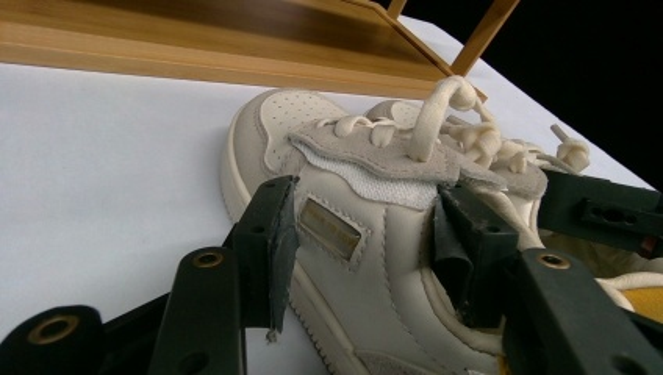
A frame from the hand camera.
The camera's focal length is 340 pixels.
Of the spot at (233, 286) and the spot at (562, 197), the one with the larger depth is the spot at (562, 197).
The real-world distance between the spot at (562, 197) and the spot at (405, 178) is approximately 7.0 cm.
In this image, the depth of the spot at (637, 296) is roughly 8.8 cm.
The photo places the spot at (252, 294) at a depth of 7.3 cm.
